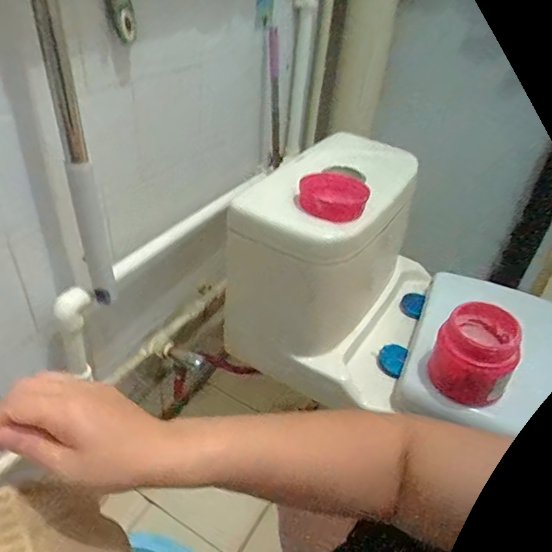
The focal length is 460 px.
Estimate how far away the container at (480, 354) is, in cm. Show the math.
Edge pixels: (500, 307), (450, 400)
Real size: about 14.0 cm
Apparent size = sqrt((500 - 450)^2 + (400 - 307)^2) = 106 px
Depth = focal length * real size / apparent size = 460 * 14.0 / 106 = 60.8 cm
